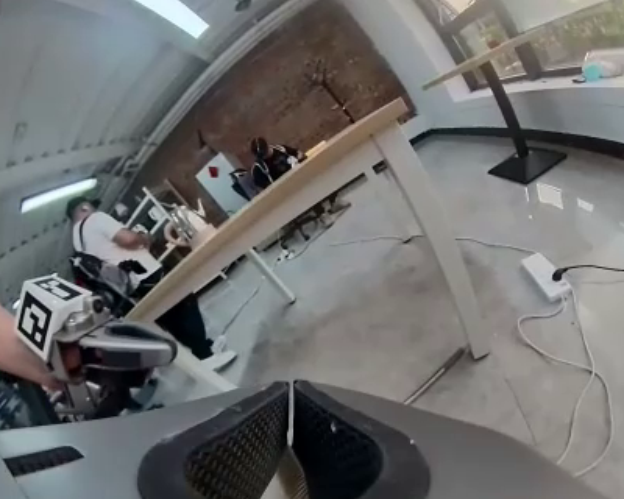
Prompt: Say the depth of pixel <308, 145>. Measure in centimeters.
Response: about 317.4 centimeters

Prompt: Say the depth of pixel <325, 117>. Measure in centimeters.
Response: about 300.6 centimeters

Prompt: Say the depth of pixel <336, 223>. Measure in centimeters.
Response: about 234.7 centimeters

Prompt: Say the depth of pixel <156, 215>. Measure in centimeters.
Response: about 300.9 centimeters

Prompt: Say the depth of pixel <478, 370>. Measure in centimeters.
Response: about 57.5 centimeters

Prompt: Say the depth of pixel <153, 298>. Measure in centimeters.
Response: about 53.1 centimeters

